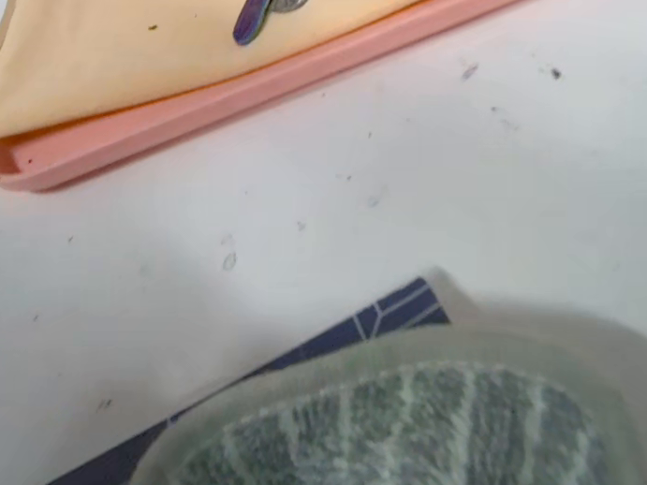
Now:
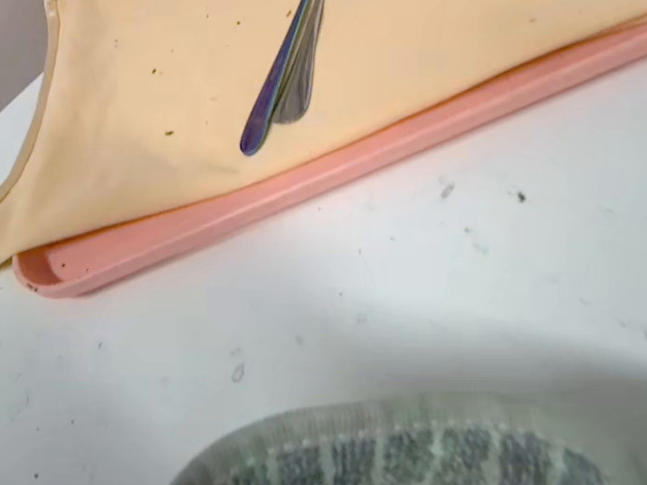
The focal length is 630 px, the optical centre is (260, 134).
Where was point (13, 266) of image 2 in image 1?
moved
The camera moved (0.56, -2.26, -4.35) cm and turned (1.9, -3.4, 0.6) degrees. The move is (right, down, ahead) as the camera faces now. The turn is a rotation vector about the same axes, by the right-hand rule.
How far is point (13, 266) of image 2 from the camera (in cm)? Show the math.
Same point in image 1: it moved, so can't triangulate
Depth by eye ≈ 26.3 cm
